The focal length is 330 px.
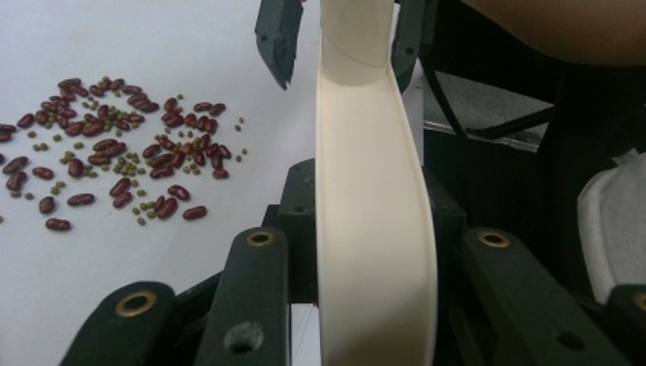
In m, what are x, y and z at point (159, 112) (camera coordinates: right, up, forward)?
(-0.141, 0.061, 0.283)

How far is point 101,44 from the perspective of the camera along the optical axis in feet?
1.097

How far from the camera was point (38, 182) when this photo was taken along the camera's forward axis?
225 mm

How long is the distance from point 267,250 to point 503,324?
4.6cm

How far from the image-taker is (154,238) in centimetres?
21.0

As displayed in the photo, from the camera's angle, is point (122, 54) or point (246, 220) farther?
point (122, 54)

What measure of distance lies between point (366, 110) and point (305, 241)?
41 mm

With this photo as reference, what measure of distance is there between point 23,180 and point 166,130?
98 millimetres

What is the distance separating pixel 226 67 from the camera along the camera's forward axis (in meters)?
0.335

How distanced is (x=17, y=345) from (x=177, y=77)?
0.237 m

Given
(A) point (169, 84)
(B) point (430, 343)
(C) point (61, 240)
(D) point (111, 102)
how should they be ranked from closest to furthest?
(B) point (430, 343) < (C) point (61, 240) < (D) point (111, 102) < (A) point (169, 84)

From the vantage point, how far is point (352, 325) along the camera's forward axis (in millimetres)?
69

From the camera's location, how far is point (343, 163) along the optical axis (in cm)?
8.3

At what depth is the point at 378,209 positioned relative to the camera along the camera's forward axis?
0.246 feet

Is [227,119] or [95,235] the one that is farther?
[227,119]

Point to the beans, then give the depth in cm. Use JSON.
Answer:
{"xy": [115, 160], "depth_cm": 24.5}

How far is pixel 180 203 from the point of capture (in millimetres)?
229

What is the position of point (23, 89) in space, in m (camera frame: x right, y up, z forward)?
(-0.255, 0.080, 0.280)
